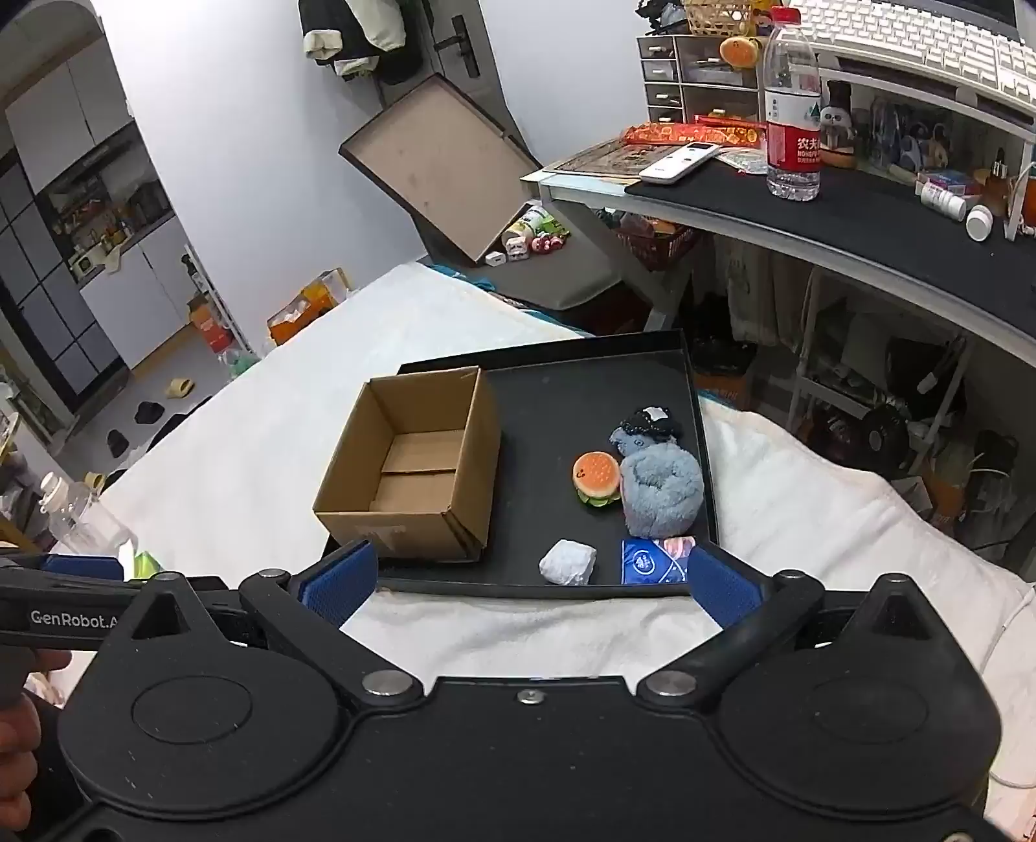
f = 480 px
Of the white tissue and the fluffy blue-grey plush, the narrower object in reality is the white tissue.
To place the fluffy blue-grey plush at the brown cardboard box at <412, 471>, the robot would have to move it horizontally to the left in the image.
